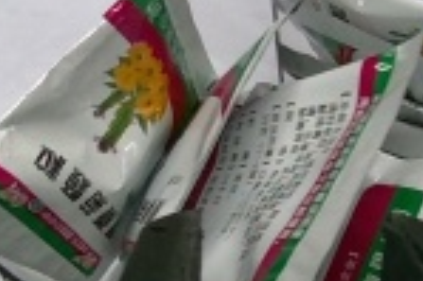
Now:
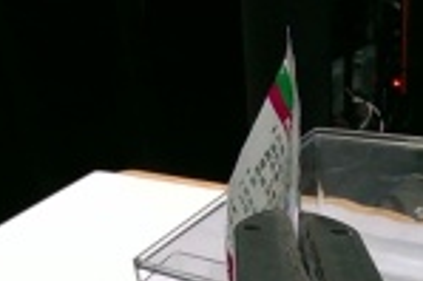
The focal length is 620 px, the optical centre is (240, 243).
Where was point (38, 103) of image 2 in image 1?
out of view
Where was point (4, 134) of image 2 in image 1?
out of view
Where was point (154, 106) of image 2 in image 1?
out of view
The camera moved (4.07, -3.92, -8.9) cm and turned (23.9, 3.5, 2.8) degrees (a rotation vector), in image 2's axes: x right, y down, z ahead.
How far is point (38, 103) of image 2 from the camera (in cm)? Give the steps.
In image 1: out of view, so can't triangulate
Depth ≈ 136.5 cm
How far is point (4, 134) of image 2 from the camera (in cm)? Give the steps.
In image 1: out of view, so can't triangulate
Depth ≈ 131.8 cm
